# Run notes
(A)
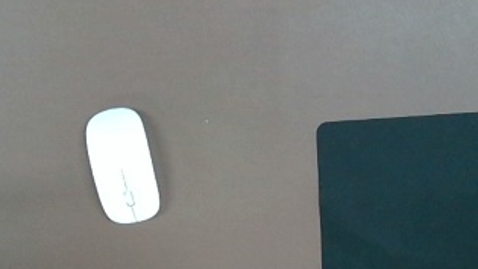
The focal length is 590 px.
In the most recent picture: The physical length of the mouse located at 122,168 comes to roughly 11.2 cm.
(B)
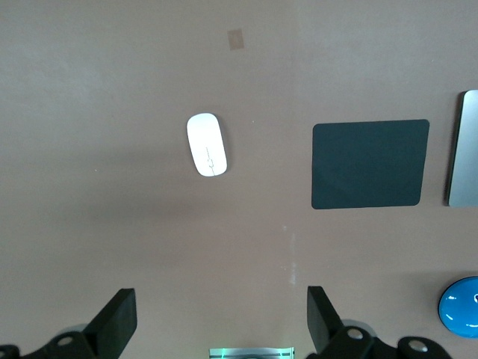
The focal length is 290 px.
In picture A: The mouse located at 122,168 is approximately 6.0 cm in width.
